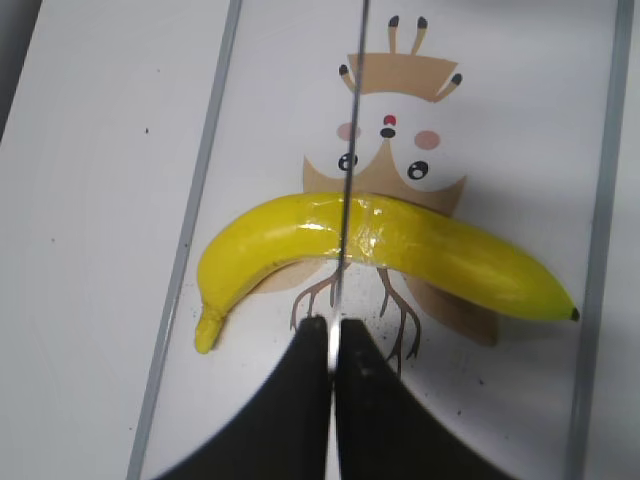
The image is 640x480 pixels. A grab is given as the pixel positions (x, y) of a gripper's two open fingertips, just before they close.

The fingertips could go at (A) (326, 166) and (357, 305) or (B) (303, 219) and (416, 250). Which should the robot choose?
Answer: A

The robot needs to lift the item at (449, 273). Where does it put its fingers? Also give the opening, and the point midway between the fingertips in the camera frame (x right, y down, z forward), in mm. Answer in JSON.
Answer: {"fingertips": [[351, 178], [365, 293]], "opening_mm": 61, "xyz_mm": [18, 5, 255]}

